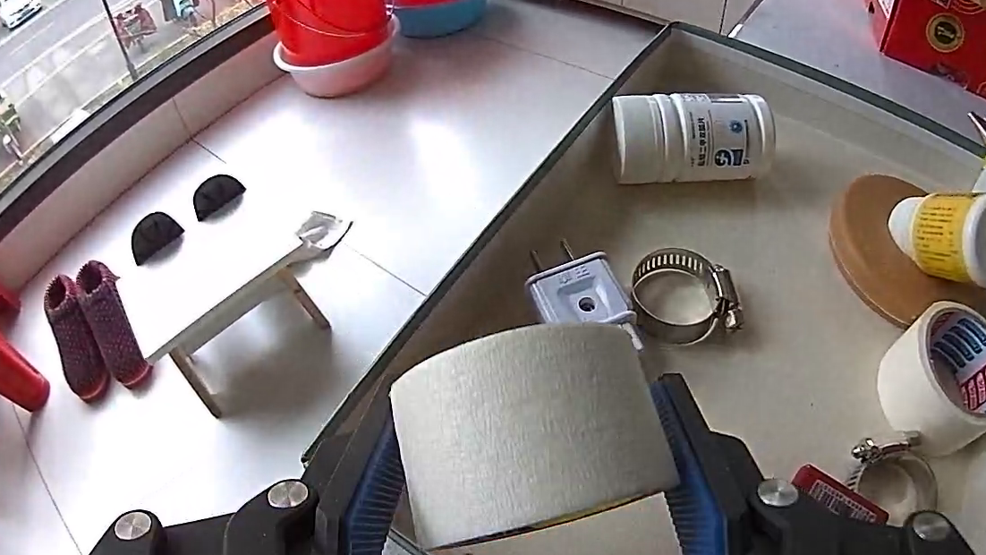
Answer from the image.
Carrying the white bottle at 693,138 to the small cup at 957,236 means a horizontal move to the right in the frame.
In this picture, the plug adapter at 579,290 is positioned, with respect to the wooden disc at 868,248, to the left.
the on-screen vertical direction for getting the shallow grey tray at 805,91 to the plug adapter at 579,290 is down
To reach the small cup at 957,236, the hose clamp at 684,294 would have to move horizontally in the image, toward the right.
For the shallow grey tray at 805,91 to end up where the white bottle at 693,138 is, the camera-frame move is 8.5 centimetres to the left, 4.1 centimetres down and 5.3 centimetres back.
Toward the white bottle at 693,138, the wooden disc at 868,248 must move in the image in this vertical direction: up.
The depth of the shallow grey tray at 805,91 relative to the plug adapter at 579,290, from the camera's perspective: farther.
